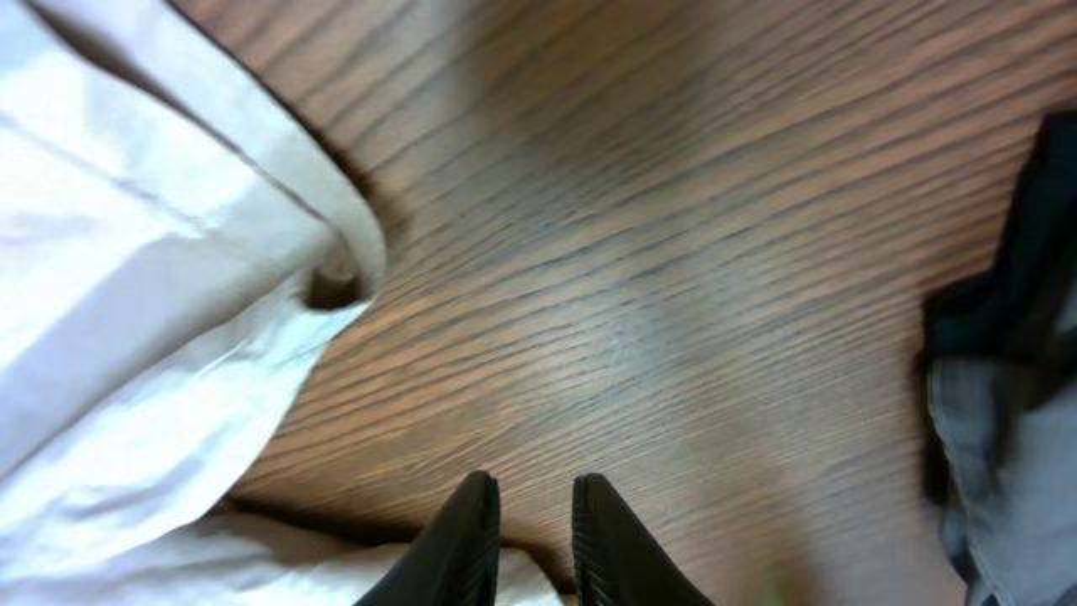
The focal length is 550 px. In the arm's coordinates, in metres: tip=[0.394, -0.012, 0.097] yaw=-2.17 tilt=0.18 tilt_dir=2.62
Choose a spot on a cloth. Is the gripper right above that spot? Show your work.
Cloth: pixel (192, 246)
Where the gripper would land: (531, 222)
Offset right in the image: about -0.120 m
Offset up in the image: about -0.010 m
Image right, in the arm's axes = (cos(yaw), sin(yaw)) = (cos(-2.17), sin(-2.17)) = (-0.564, -0.826)
Image up, in the arm's axes = (-sin(yaw), cos(yaw)) = (0.826, -0.564)
Move = offset right * image right + offset up * image up = -0.120 * (-0.564, -0.826) + (-0.010) * (0.826, -0.564) = (0.059, 0.105) m
Goal = tip + move = (0.394, -0.012) + (0.059, 0.105) = (0.453, 0.093) m
Distance to move = sqrt(0.059^2 + 0.105^2) = 0.120 m
Lined up (within 0.02 m)? 0.120 >= 0.02, so no
